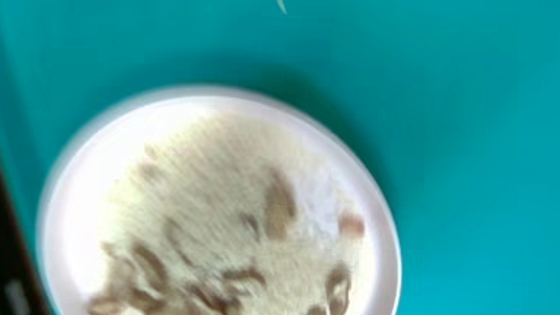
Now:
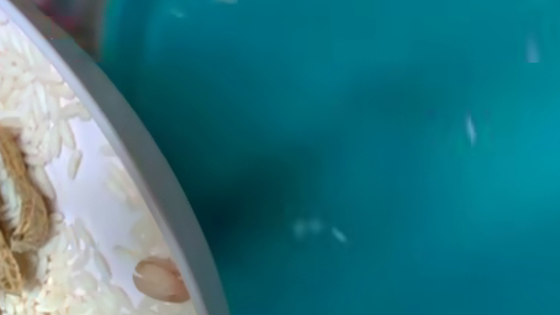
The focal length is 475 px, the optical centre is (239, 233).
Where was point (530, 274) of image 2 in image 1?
[342, 92]
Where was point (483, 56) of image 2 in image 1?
out of view
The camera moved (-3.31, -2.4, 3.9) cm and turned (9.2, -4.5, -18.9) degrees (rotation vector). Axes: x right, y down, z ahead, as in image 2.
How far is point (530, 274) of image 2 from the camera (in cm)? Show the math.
Same point in image 1: (342, 92)
Lens distortion: small
With the camera's turn undone = (342, 92) rotated by (-9.2, 4.5, 18.9) degrees = (406, 215)
Shift in x = 406 − 530 = -124 px
Pixels from centre = 406 − 239 = 167 px
Depth = (focal length × move right − pixels from centre × move ahead) / shift = (475 × (-3.31) − 167 × 3.9) / (-124) = (-1572.25 − 651.3) / (-124) = -2223.55 / (-124) = 17.9 cm
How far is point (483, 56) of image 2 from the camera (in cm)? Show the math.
Same point in image 1: out of view, so can't triangulate
Depth by eye ≈ 17.2 cm
